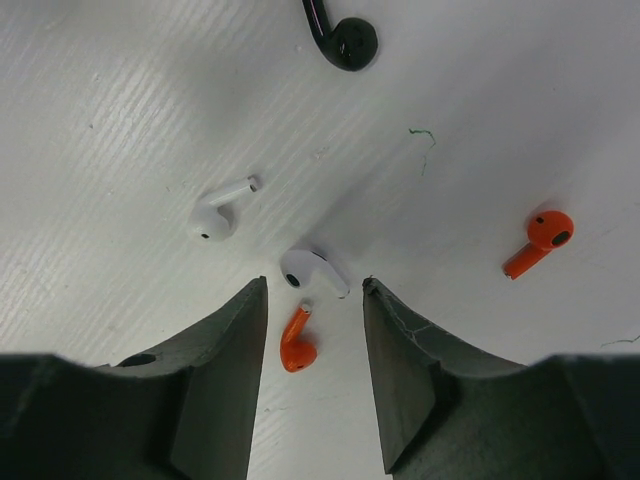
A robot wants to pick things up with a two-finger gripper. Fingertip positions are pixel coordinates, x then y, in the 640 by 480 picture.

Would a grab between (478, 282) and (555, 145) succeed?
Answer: No

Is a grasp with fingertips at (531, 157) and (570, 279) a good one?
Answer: Yes

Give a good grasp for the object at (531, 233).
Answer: [[504, 220], [581, 234]]

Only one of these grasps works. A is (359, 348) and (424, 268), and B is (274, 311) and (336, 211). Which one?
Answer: B

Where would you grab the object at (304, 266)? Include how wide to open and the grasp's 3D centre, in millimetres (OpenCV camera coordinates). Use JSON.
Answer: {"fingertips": [[228, 244], [396, 300]], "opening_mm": 73, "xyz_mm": [-2, 13, 161]}

